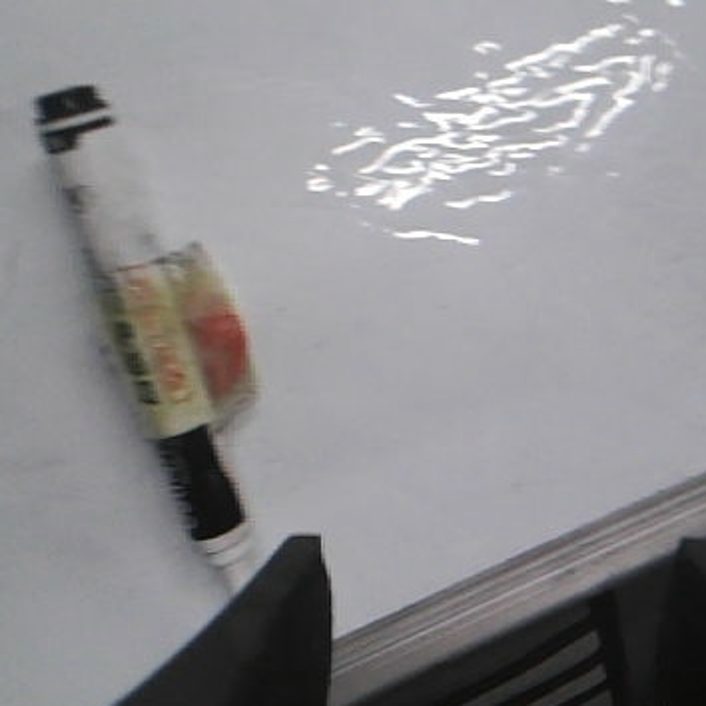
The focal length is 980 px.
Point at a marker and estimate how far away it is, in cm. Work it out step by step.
Position in the image: (146, 332)
Opposite edges: (113, 351), (187, 327)
Size in the image = √((187 − 113)² + (351 − 327)²) = 78 px
Actual size ≈ 1.7 cm
Distance from the camera = focal length × actual size ÷ size in the image = 980 × 1.7 ÷ 78 = 21.4 cm
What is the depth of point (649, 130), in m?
0.261
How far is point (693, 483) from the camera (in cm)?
28.5
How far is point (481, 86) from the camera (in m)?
0.249
